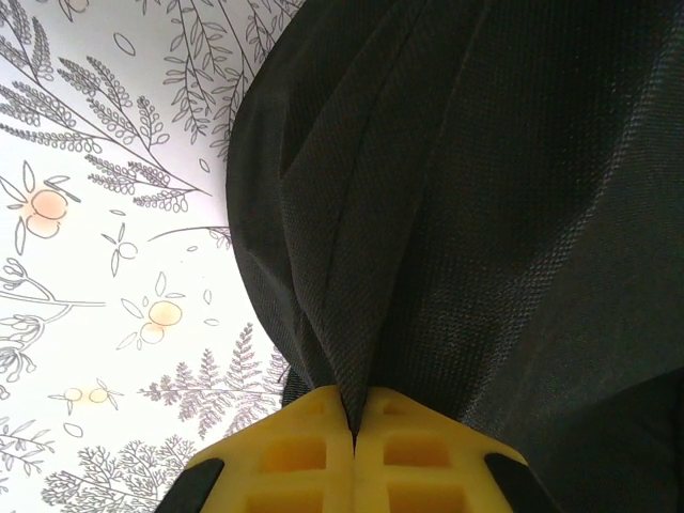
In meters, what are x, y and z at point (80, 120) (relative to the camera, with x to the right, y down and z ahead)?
(-0.091, -0.047, 0.142)

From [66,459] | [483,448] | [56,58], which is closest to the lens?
[483,448]

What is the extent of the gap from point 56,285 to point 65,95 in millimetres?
68

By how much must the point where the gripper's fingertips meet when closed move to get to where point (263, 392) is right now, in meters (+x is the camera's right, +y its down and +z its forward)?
(-0.042, 0.032, 0.109)

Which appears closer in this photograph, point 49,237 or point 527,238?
point 527,238

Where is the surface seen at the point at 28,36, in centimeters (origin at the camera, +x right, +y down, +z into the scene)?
(-10.0, -7.0, 13.1)

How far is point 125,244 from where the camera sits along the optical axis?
0.16 m

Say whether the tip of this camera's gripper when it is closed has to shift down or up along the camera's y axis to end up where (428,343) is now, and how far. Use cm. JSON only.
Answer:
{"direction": "up", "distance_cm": 1.8}

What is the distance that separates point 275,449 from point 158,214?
120mm

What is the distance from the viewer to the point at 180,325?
0.18 metres

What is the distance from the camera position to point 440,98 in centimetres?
7.9

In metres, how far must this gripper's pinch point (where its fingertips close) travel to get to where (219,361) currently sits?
0.11

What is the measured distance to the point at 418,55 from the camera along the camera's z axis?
8.2 centimetres

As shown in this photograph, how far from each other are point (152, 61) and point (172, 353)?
0.379ft

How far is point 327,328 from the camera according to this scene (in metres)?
0.08

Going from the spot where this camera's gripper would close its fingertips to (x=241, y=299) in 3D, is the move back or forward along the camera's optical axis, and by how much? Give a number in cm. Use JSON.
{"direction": "forward", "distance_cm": 9.1}

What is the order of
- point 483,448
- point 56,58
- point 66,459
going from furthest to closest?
point 66,459, point 56,58, point 483,448

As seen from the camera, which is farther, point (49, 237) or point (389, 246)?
point (49, 237)

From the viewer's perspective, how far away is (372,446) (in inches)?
2.64

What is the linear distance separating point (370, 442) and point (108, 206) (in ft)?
0.44

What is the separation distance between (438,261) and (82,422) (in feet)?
0.56

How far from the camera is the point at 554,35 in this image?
7.3 centimetres

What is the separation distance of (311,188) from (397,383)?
0.144 feet

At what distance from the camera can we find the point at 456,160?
0.259 ft

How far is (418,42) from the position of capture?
3.22 inches

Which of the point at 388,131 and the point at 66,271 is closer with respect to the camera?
the point at 388,131

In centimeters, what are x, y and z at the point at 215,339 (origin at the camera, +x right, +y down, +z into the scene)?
(-5.8, 3.7, 18.5)
